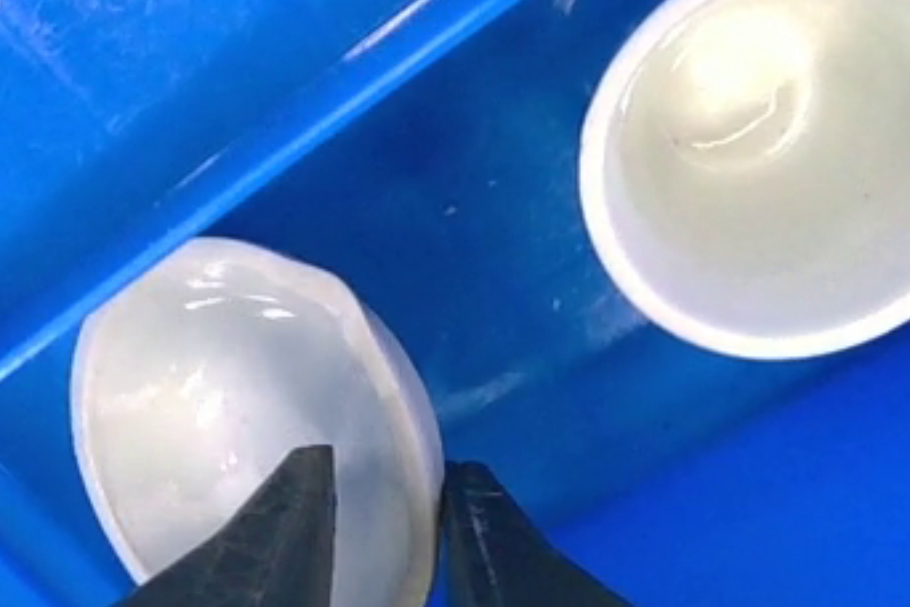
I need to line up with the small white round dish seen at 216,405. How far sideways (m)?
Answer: Left 0.025 m.
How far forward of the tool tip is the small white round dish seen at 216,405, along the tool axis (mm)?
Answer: ~11 mm.
